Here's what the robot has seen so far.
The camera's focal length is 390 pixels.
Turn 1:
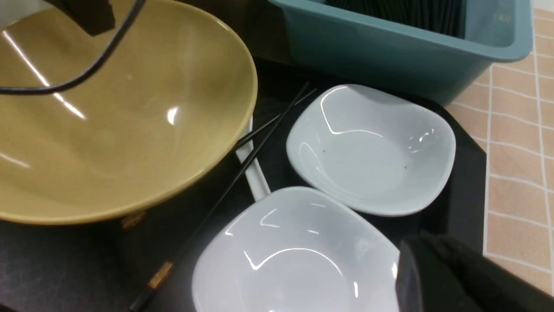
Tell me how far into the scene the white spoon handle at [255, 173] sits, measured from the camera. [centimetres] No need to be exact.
34 cm

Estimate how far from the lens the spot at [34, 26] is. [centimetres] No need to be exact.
31 cm

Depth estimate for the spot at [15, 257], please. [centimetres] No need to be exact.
29 cm

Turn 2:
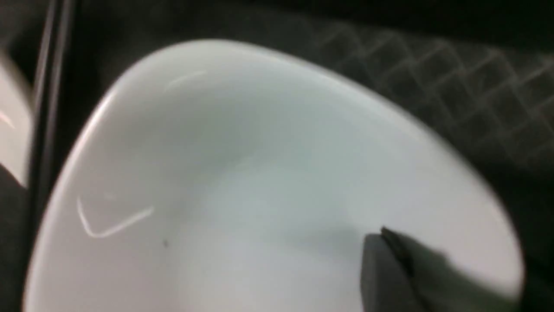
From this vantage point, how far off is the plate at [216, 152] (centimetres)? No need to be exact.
13 cm

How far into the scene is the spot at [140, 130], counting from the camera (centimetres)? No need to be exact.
13 cm

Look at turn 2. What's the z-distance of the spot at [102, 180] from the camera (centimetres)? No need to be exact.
13 cm

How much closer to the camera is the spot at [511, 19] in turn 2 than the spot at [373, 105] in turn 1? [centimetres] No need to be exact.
26 cm

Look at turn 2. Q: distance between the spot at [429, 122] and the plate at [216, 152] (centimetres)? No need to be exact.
7 cm

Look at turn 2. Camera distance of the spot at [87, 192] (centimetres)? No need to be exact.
13 cm

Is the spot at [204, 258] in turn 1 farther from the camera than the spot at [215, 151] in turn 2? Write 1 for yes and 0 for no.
1

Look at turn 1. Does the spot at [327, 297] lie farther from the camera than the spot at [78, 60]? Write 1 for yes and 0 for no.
0

